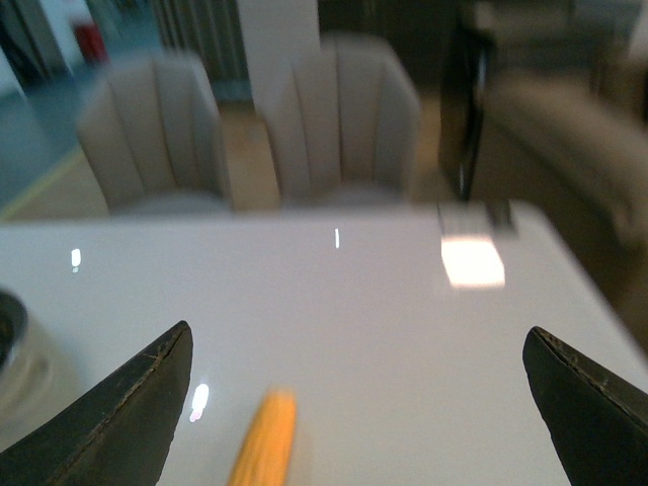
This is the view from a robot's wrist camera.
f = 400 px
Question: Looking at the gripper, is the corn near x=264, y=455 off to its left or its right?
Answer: left

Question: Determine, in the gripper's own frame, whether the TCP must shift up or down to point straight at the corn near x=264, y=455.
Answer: down

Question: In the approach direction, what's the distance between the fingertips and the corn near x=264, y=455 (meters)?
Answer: 0.113

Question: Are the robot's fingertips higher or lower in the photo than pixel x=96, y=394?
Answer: higher

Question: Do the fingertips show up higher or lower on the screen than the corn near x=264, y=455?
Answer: higher

